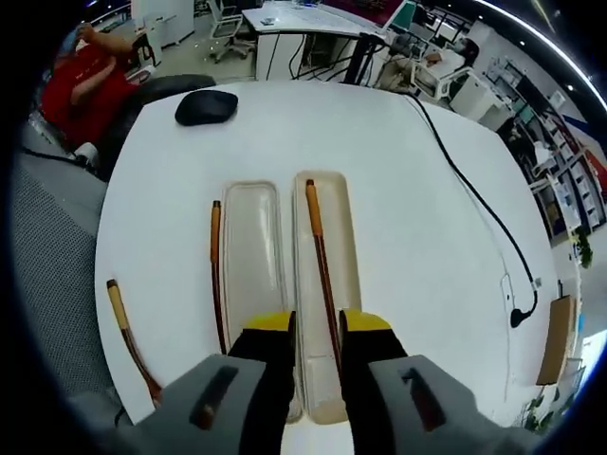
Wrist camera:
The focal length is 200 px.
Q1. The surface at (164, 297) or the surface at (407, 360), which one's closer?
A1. Of the surface at (164, 297) and the surface at (407, 360), the one nearer the lens is the surface at (407, 360).

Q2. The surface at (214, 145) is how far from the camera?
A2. The distance from the camera to the surface at (214, 145) is 21.6 cm.

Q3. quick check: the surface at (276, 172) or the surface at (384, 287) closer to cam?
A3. Measured from the camera, the closer of the surface at (276, 172) and the surface at (384, 287) is the surface at (384, 287).

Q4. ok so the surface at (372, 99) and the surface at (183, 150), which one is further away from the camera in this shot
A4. Out of the surface at (372, 99) and the surface at (183, 150), the one further from the camera is the surface at (372, 99).

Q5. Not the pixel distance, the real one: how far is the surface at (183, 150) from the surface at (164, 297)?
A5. The estimated distance from the surface at (164, 297) to the surface at (183, 150) is 17.8 cm.

